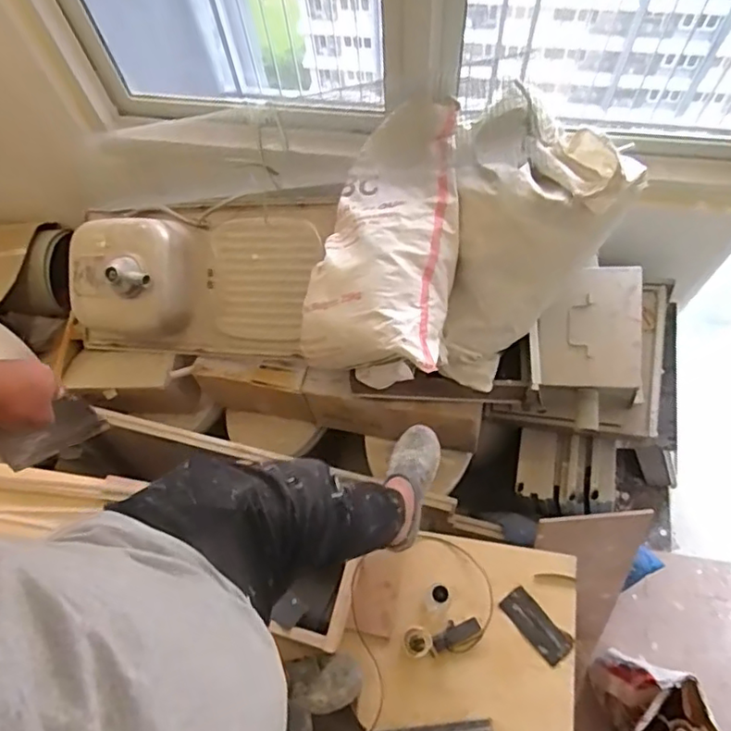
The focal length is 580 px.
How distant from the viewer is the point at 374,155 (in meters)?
1.463

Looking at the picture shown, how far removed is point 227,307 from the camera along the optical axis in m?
1.630

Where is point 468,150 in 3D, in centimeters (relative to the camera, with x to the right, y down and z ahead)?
(24.0, -50.0, 135.7)

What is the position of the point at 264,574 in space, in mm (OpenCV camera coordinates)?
(-110, 226, 632)

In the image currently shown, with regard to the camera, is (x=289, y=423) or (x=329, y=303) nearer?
(x=329, y=303)

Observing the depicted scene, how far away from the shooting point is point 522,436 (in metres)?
1.712

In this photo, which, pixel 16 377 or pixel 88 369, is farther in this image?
pixel 88 369

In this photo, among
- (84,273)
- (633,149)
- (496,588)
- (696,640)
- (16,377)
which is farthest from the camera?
(696,640)

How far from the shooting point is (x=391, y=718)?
3.747ft

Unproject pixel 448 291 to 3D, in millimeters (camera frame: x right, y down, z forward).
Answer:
(188, -169, 1321)

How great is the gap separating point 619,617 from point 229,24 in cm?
268.8

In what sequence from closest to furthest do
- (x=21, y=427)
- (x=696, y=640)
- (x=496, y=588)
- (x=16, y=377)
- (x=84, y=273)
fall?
(x=16, y=377) < (x=21, y=427) < (x=496, y=588) < (x=84, y=273) < (x=696, y=640)

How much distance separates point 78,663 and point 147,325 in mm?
1516

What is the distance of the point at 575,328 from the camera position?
140.7cm

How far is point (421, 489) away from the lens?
117.4 cm

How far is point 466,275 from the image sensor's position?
4.434ft

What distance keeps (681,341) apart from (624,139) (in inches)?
59.03

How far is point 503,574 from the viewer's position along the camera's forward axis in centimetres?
124.2

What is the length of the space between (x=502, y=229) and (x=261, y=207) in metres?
0.653

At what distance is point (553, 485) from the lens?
1671 mm

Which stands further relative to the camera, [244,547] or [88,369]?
[88,369]

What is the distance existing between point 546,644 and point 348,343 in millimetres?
743

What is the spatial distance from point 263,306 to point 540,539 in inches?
37.29
